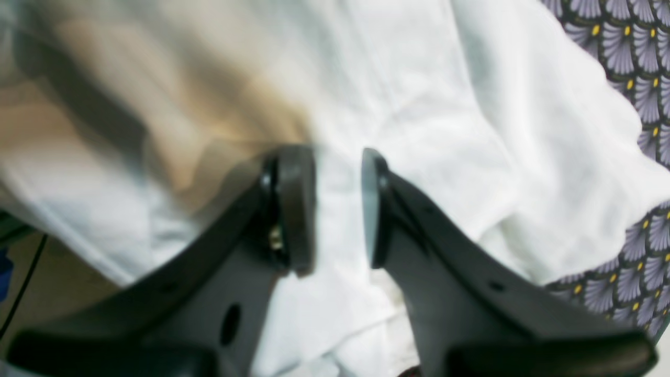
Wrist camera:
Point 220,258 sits 0.066 metres from the camera.
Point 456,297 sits 0.060 metres from the camera.
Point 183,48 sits 0.105 metres from the camera.
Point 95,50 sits 0.099 metres from the camera.
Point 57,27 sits 0.095 metres from the camera.
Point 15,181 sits 0.099 metres from the camera.
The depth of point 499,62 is 0.111 metres.
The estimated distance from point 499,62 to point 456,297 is 0.096 metres.
